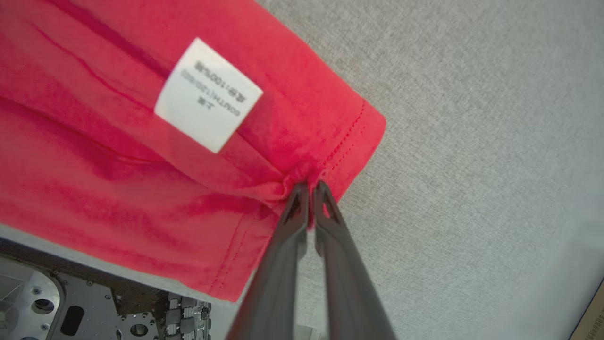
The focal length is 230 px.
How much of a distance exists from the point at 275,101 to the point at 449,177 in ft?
0.422

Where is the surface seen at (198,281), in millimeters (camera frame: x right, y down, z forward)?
(-59, 65, 132)

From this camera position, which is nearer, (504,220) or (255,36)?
(255,36)

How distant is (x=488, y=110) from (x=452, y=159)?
3.9 centimetres

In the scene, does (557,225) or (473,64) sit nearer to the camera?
(473,64)

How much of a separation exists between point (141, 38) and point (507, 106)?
0.205 metres

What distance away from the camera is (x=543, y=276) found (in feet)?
0.831

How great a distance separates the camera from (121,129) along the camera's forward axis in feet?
0.283

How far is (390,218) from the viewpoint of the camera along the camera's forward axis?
6.02 inches

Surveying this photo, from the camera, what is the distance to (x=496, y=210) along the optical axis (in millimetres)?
180

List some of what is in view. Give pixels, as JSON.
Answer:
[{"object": "care label", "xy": [207, 97]}]

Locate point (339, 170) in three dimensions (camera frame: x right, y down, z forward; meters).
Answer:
(0.017, 0.001, 0.110)

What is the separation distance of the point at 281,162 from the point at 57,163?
0.289 feet

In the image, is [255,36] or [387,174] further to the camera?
[387,174]

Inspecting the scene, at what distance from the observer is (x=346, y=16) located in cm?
10.5

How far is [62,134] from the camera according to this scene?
0.087m

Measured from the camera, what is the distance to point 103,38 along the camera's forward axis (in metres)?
0.077

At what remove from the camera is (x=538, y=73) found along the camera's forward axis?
151 millimetres
